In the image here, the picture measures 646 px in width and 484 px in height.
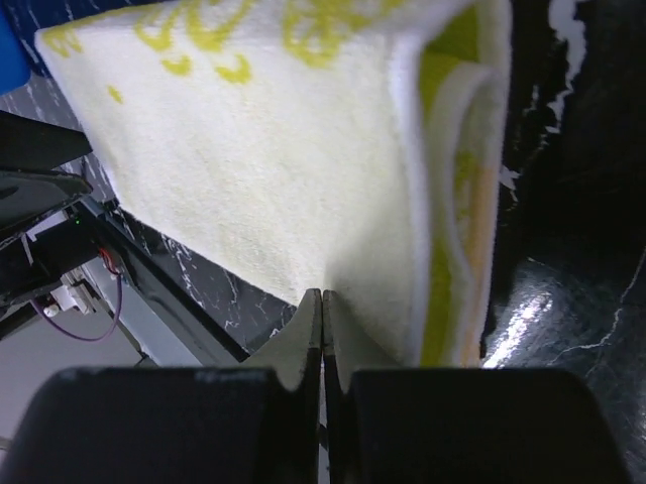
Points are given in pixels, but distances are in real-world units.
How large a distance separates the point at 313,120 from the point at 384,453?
88mm

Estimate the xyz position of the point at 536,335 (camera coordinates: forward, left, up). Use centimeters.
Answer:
(11.8, -6.3, -2.7)

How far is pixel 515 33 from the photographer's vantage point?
3.22 inches

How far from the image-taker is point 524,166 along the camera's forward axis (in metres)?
0.095

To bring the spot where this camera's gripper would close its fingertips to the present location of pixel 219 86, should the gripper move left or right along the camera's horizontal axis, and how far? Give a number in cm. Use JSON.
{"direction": "left", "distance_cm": 3.2}

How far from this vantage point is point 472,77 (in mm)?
82

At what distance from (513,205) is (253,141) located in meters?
0.081

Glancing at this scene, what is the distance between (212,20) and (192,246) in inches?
5.30

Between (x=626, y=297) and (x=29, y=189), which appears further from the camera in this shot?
(x=29, y=189)

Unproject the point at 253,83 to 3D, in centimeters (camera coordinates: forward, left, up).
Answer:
(11.1, 2.1, 4.6)

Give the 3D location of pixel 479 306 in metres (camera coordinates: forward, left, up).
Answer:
(0.118, -0.046, -0.018)

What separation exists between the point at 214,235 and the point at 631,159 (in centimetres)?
16.7

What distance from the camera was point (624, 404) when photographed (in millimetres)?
109

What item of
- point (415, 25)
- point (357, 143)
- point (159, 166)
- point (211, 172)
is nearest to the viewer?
point (415, 25)

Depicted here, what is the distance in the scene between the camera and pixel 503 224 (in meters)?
0.107

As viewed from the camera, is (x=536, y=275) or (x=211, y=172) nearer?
(x=536, y=275)

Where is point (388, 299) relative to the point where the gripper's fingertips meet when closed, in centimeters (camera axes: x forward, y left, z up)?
(-3.2, -2.0, 0.3)

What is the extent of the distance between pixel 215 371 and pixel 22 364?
10.381ft

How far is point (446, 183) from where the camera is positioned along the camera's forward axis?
0.092 meters

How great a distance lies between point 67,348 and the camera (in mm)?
2572

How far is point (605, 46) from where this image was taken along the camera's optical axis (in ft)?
0.239

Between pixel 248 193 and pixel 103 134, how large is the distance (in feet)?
0.446

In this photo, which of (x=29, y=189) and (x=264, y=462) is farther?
(x=29, y=189)

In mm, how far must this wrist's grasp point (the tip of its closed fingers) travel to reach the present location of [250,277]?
55

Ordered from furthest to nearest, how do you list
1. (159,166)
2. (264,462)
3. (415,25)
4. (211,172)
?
1. (159,166)
2. (211,172)
3. (415,25)
4. (264,462)

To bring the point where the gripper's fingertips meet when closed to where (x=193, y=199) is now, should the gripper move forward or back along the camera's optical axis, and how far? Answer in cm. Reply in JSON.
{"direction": "forward", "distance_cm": 4.4}

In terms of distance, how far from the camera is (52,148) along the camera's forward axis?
26.5cm
